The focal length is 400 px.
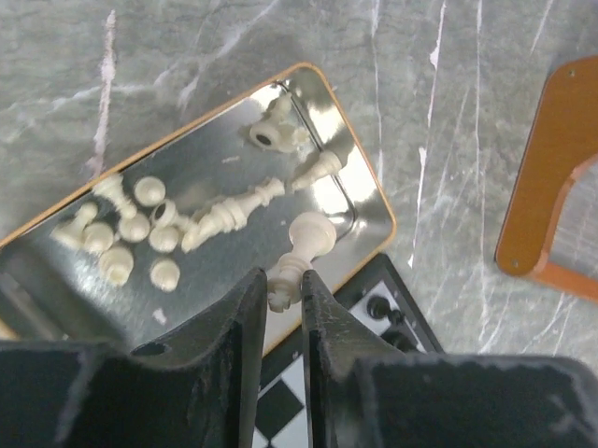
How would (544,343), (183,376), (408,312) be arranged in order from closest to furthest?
(183,376), (408,312), (544,343)

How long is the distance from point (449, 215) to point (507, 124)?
0.097 meters

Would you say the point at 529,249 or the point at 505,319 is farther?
the point at 505,319

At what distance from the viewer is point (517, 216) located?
1.133 ft

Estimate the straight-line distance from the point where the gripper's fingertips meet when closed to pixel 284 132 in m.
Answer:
0.119

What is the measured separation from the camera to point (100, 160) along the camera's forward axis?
21.9cm

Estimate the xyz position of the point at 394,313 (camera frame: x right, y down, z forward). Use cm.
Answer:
(7.0, 6.5, 29.4)

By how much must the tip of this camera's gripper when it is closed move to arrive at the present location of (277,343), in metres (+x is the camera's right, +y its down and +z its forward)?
(-0.009, 0.060, 0.116)

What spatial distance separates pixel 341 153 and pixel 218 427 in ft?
0.677

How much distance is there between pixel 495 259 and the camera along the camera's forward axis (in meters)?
0.353

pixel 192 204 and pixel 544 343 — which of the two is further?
pixel 544 343

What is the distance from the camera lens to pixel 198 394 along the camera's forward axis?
52mm

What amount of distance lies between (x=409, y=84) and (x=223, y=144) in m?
0.149

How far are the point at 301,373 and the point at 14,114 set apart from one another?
22.2cm

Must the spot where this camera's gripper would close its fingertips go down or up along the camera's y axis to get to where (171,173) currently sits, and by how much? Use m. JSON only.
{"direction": "up", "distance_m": 0.048}

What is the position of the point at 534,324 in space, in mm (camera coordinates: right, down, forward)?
(231, 98, 389)

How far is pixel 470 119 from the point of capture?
0.325 metres

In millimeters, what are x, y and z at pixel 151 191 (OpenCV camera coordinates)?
(-80, -18, 221)

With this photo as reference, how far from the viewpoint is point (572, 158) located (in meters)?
0.316

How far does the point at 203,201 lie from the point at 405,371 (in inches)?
8.65

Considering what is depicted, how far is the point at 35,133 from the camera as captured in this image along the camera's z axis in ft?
0.674

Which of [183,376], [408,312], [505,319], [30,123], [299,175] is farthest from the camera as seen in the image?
[505,319]

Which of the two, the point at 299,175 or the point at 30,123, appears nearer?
the point at 30,123

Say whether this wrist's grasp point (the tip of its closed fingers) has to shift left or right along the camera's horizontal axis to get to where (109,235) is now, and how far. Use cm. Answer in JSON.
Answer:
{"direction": "left", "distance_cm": 9.5}

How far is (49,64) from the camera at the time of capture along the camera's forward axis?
0.672ft

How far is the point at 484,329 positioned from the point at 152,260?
0.955 feet

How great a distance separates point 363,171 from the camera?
244mm
